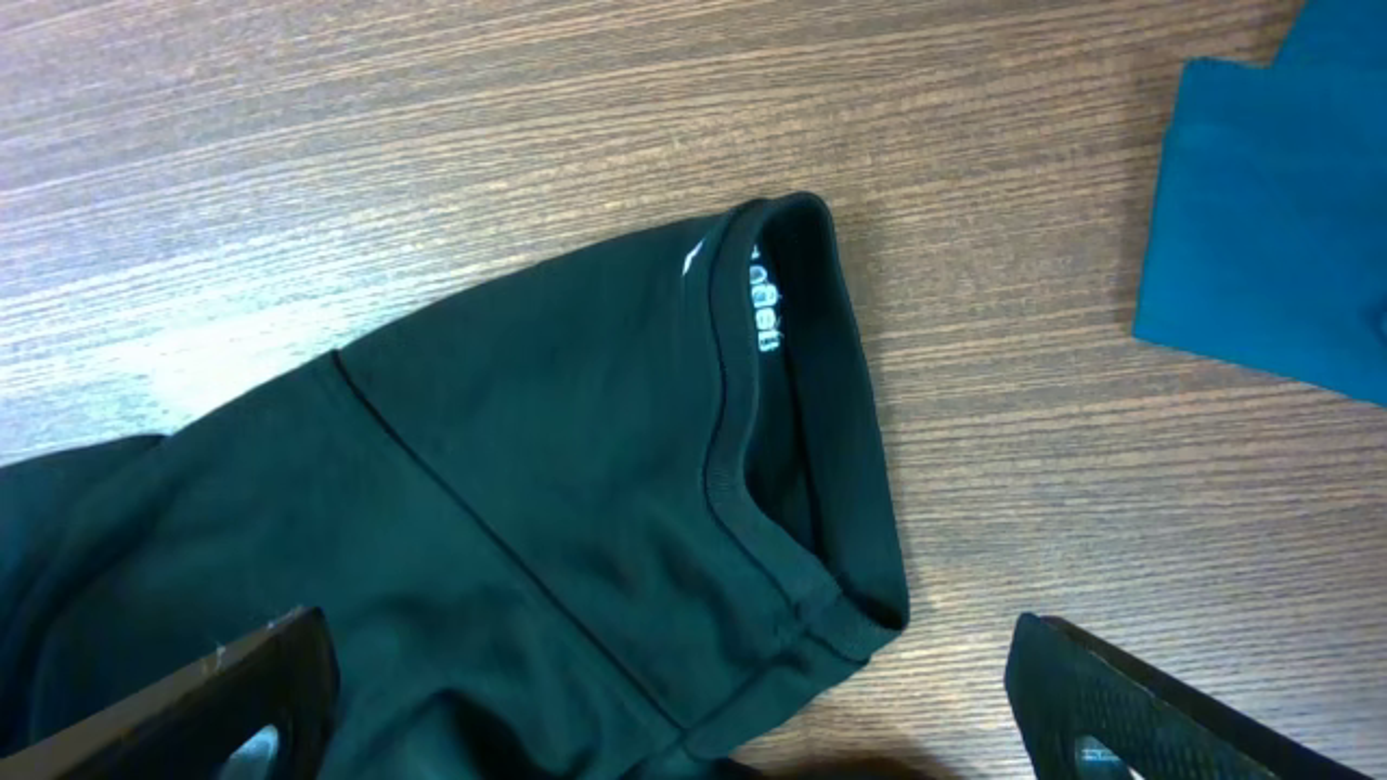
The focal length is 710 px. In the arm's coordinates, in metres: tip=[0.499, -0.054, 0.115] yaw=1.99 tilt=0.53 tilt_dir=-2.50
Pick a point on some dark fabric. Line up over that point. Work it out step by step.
Dark fabric: pixel (473, 486)
Going straight down, the gripper lands at: (737, 537)
Error right in the picture ≈ -0.087 m
Error up in the picture ≈ 0.014 m
Picture right, in the arm's axes = (cos(yaw), sin(yaw)) = (cos(1.99), sin(1.99)) = (-0.407, 0.913)
Picture up, in the arm's axes = (-sin(yaw), cos(yaw)) = (-0.913, -0.407)
Move = error right × picture right + error up × picture up = -0.087 × (-0.407, 0.913) + 0.014 × (-0.913, -0.407) = (0.023, -0.085) m
New position = tip + move = (0.499, -0.054) + (0.023, -0.085) = (0.522, -0.139) m
Distance to move = √(0.023² + (-0.085)²) = 0.088 m
Lined up before moving (within 0.02 m)? 0.088 ≥ 0.02, so no
